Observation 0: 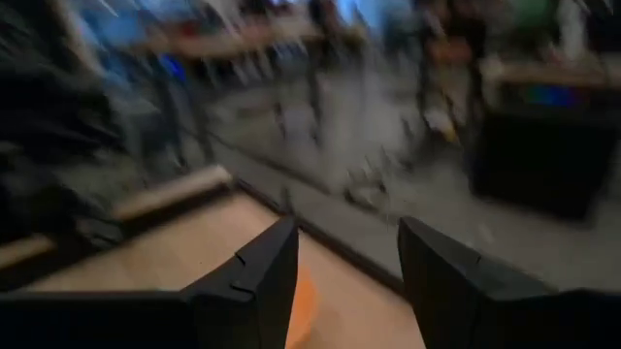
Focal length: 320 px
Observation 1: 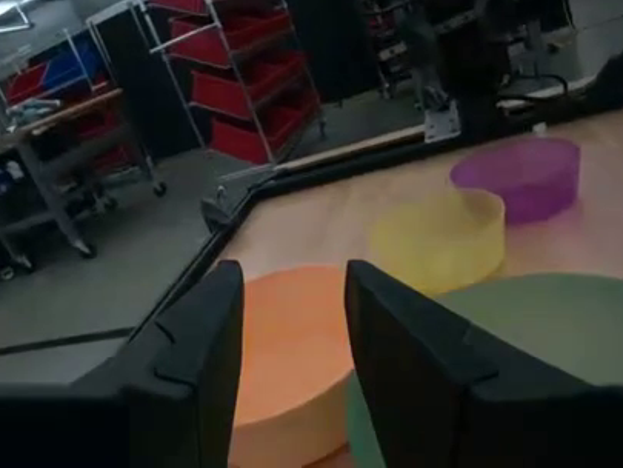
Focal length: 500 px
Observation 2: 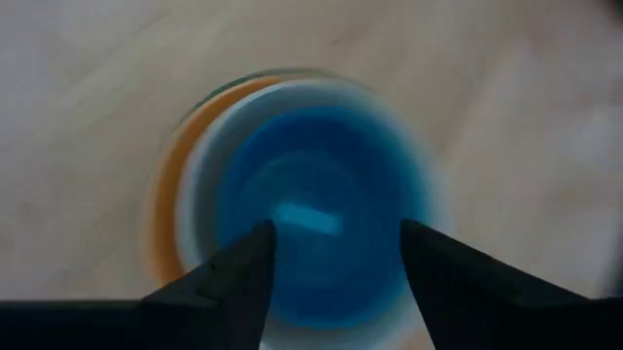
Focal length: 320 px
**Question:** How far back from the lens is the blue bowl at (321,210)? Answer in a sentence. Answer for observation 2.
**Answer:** Seen from the camera, the blue bowl at (321,210) lies at a depth of 20.4cm.

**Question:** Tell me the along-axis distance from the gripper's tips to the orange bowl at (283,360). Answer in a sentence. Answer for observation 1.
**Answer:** The forward offset of the orange bowl at (283,360) from the gripper's fingertips along the tool axis is 23.7cm.

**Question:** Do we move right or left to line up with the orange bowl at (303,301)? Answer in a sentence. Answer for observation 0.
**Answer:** To grasp the orange bowl at (303,301), the jaws have to slide left.

